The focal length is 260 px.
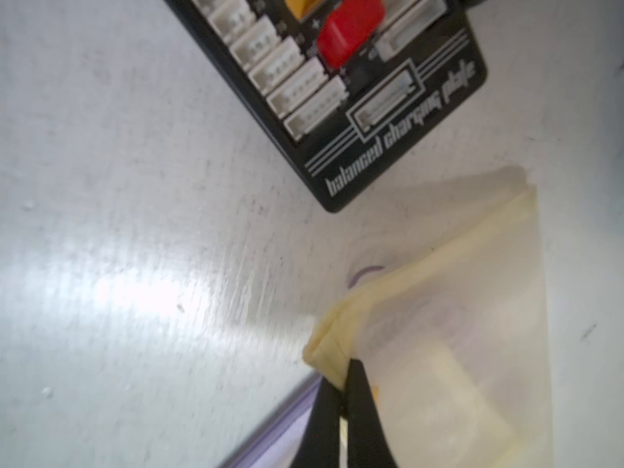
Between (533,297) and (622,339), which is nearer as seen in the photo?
(533,297)

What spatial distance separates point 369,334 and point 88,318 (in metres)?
0.110

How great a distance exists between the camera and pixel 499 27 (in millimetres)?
97

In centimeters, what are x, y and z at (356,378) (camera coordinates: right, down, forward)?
(1.5, 4.3, 8.4)

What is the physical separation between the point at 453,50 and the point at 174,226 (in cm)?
11.2

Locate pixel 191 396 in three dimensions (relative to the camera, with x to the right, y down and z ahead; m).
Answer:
(-0.052, 0.065, 0.121)

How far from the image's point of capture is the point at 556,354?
0.528 feet

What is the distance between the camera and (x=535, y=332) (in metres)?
0.147

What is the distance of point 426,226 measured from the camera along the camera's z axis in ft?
0.384

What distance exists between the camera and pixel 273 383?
12.7cm

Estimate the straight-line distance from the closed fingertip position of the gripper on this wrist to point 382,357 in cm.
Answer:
3.9

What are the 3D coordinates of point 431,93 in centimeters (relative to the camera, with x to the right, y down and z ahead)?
(4.1, -4.5, 8.5)

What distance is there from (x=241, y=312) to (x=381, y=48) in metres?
0.105

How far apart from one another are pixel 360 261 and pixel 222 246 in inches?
2.29

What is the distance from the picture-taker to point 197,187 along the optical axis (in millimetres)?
97

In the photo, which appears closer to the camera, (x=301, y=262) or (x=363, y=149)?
(x=363, y=149)

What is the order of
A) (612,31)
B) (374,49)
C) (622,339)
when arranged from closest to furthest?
(374,49) → (612,31) → (622,339)

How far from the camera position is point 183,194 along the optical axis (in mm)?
97

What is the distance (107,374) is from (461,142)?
0.169 metres

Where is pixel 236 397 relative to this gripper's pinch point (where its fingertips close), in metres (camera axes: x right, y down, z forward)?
(-0.044, 0.020, 0.029)

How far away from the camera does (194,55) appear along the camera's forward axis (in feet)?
0.282

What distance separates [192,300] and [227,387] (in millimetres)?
43

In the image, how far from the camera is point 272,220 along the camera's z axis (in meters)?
0.105

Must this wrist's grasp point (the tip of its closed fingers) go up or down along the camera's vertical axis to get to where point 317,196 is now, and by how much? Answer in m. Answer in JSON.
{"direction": "up", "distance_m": 0.061}

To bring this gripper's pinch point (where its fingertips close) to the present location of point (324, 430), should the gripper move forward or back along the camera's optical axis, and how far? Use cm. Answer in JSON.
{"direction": "back", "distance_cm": 2.9}

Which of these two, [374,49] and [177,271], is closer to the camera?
[374,49]

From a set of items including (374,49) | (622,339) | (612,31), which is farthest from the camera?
(622,339)
